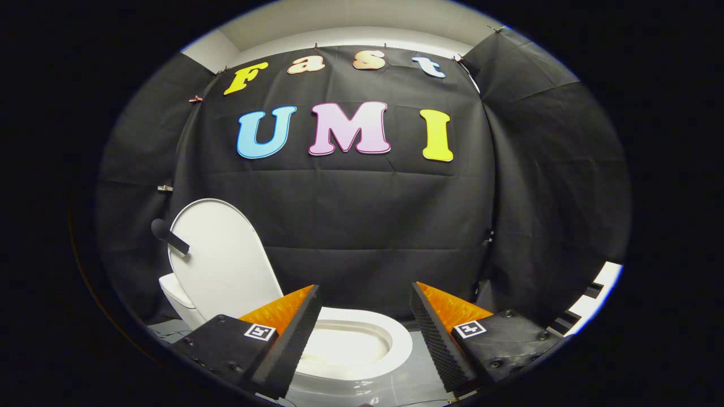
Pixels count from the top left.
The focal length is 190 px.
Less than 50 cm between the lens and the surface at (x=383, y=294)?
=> Nope.
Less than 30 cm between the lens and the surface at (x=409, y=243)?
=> Nope.
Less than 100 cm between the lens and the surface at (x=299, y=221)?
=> Yep.
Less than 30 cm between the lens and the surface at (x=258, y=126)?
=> Nope.
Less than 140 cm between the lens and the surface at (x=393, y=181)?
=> Yep.
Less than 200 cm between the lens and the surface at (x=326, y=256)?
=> Yep.
